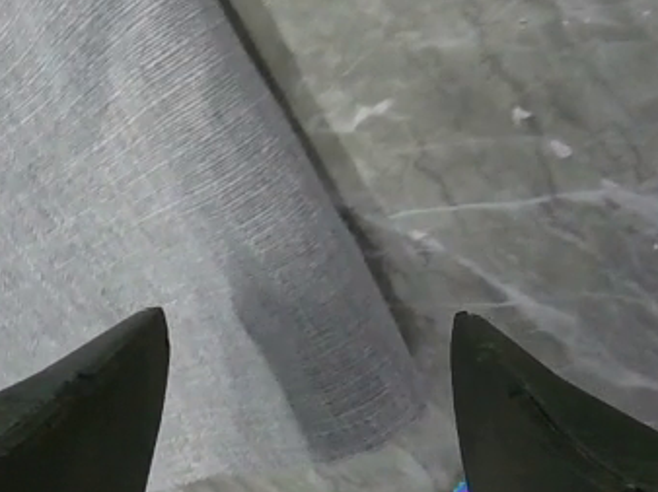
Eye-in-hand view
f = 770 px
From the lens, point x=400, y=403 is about 18.7 cm away.
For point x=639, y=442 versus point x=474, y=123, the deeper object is point x=474, y=123.
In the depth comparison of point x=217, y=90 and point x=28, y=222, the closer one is point x=217, y=90.
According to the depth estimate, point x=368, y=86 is 16.3 cm from the camera.
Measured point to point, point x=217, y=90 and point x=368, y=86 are 3.3 cm apart.
